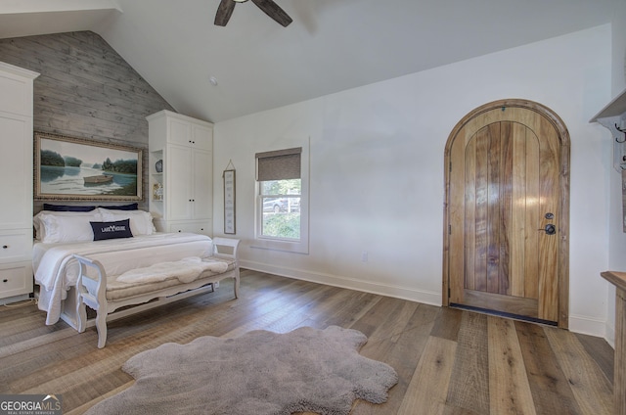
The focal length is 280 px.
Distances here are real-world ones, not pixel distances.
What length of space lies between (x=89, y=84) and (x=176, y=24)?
176cm

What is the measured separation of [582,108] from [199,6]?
4045mm

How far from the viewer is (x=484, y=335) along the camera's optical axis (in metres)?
2.42

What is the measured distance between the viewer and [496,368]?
1931 millimetres

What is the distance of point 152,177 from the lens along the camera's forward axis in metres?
4.87

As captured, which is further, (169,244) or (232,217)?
(232,217)

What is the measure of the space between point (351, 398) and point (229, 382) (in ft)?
2.46

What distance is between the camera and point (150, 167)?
486 cm

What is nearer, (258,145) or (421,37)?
(421,37)

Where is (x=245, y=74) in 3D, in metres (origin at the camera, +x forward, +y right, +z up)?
(3.96, -0.97, 1.88)

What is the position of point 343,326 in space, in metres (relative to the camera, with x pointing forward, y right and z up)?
(2.58, 0.29, -1.10)

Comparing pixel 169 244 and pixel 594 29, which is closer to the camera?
pixel 594 29

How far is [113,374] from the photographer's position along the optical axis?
1846 mm

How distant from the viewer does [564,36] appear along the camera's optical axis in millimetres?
2551

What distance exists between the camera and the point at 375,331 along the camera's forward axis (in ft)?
8.15

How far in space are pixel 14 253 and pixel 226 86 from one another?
331 centimetres

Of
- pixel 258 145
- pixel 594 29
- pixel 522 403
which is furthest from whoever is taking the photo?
pixel 258 145

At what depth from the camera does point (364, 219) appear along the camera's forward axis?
3617 mm

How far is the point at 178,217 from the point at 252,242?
1.32m

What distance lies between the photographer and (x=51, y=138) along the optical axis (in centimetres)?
373

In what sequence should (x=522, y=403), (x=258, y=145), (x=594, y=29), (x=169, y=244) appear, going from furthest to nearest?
(x=258, y=145) > (x=169, y=244) > (x=594, y=29) > (x=522, y=403)

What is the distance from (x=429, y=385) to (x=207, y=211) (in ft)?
14.9

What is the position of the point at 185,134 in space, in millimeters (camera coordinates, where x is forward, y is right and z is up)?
(4812, -2204, 1258)
